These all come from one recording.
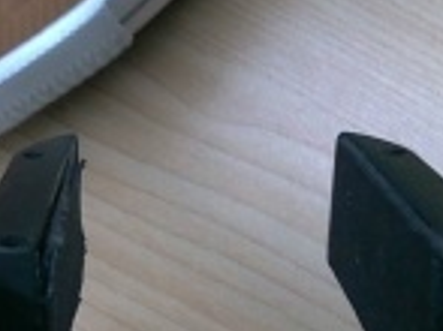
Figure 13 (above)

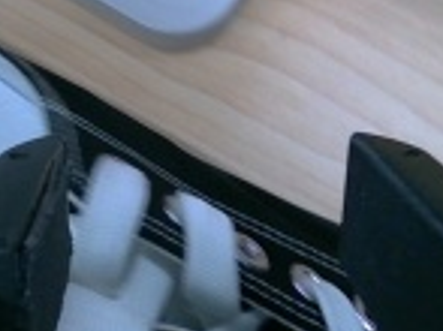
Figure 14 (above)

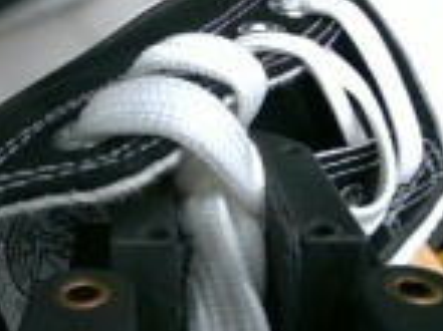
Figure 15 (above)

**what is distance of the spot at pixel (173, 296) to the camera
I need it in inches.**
3.0

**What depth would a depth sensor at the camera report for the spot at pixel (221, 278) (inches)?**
3.1

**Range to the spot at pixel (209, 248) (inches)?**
3.3

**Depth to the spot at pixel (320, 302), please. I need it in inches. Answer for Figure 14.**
7.0

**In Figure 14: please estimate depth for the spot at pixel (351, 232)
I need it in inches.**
4.3

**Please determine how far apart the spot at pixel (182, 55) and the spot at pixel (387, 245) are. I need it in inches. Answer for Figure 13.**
4.4

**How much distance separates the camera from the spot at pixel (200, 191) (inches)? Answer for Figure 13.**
6.9

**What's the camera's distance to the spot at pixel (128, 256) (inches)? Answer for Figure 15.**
3.0

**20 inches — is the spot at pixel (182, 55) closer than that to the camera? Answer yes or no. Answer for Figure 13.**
yes

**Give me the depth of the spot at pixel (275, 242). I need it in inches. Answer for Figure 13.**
6.8

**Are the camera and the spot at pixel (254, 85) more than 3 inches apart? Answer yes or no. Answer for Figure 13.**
yes

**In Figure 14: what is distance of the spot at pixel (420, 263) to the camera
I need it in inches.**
3.3

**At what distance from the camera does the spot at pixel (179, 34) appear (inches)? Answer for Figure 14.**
8.3

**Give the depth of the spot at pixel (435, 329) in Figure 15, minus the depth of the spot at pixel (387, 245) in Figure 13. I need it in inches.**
-0.9

